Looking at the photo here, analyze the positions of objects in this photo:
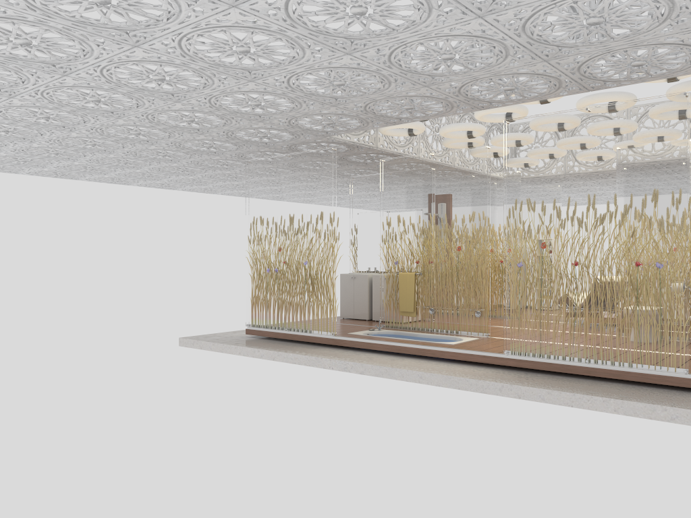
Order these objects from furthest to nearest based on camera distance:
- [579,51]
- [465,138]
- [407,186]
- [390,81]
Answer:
[465,138] > [407,186] > [390,81] > [579,51]

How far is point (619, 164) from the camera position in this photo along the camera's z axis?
5.87m

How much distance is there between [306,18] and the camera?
14.1 feet

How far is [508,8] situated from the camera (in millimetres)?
4117

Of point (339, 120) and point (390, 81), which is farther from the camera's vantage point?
point (339, 120)

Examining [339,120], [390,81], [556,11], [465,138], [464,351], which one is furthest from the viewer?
[465,138]

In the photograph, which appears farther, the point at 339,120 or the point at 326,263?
the point at 326,263

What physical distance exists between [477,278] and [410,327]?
132 cm

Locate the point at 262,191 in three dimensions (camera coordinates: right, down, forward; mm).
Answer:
(-1271, -1034, 9127)

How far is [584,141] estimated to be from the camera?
609 centimetres

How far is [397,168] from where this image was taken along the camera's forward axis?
29.7 ft

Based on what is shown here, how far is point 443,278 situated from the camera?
8555 millimetres

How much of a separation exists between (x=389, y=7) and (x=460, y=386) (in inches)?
150

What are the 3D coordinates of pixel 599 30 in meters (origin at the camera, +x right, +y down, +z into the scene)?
(1.92, -1.73, 4.52)

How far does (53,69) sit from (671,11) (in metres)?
5.09

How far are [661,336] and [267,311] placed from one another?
5.38 metres

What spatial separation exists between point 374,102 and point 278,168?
8.84ft

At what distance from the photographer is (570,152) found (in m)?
6.17

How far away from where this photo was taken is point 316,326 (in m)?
8.42

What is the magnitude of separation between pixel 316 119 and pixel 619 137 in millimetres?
3458

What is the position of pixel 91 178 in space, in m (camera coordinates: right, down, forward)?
(-5.44, -1.73, 12.82)

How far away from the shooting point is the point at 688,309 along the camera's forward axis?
18.2 ft

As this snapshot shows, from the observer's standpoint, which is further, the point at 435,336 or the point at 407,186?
the point at 407,186
